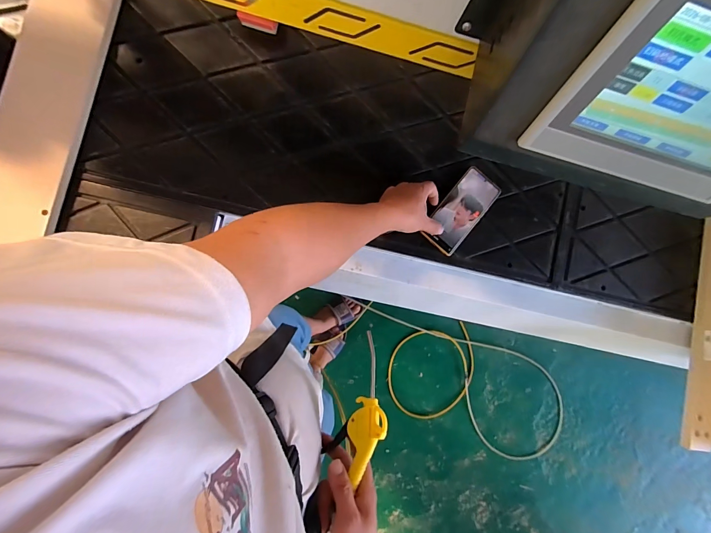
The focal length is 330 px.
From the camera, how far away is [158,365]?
0.157 metres

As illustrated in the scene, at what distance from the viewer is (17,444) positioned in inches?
4.02

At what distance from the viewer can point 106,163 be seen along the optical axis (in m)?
0.542

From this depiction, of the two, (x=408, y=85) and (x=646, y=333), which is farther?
(x=646, y=333)

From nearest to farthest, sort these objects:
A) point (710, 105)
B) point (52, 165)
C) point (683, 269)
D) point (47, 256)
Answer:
point (47, 256) < point (710, 105) < point (52, 165) < point (683, 269)

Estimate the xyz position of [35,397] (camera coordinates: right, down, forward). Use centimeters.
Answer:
(-10.7, 4.4, 10.9)

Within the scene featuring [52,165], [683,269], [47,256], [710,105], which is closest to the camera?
[47,256]

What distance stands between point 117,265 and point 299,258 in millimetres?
154

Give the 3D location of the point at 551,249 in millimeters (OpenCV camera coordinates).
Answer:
(381, -32, 632)

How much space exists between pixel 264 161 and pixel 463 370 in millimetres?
1276

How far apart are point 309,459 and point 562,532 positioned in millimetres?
1801

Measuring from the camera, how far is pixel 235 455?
22.3cm

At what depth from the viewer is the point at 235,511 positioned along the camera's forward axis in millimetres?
201

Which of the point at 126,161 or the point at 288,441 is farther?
the point at 126,161

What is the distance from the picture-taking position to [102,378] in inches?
5.23

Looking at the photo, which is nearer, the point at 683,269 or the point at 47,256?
the point at 47,256

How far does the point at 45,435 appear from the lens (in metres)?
0.111

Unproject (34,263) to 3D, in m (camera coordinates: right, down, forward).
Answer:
(-0.161, -0.002, 0.164)

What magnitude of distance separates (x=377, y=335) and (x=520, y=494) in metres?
0.996

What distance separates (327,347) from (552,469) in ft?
3.964

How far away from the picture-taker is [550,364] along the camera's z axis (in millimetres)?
1541

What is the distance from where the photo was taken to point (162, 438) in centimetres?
16.2

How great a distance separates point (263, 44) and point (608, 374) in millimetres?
1883
